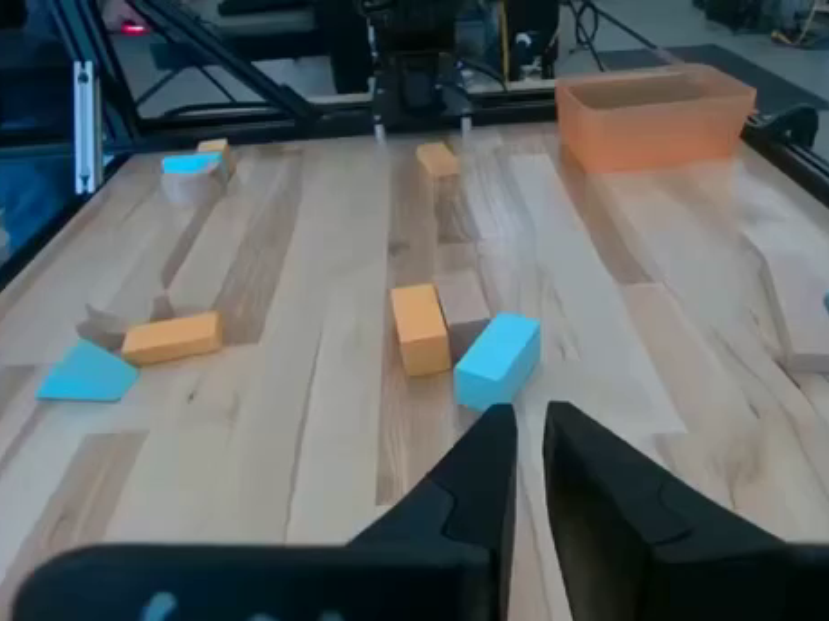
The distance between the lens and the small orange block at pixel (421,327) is 37 cm.
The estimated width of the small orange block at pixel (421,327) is 3 cm.
